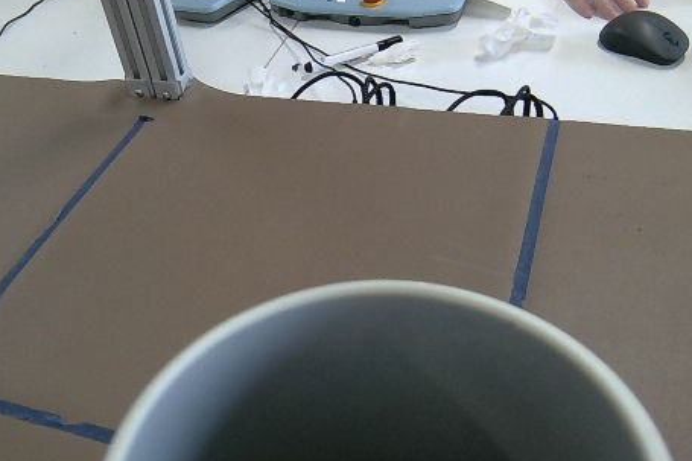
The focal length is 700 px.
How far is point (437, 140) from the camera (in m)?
0.64
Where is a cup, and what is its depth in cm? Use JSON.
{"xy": [426, 411], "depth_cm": 14.8}
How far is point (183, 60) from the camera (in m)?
0.72
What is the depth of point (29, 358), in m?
0.52
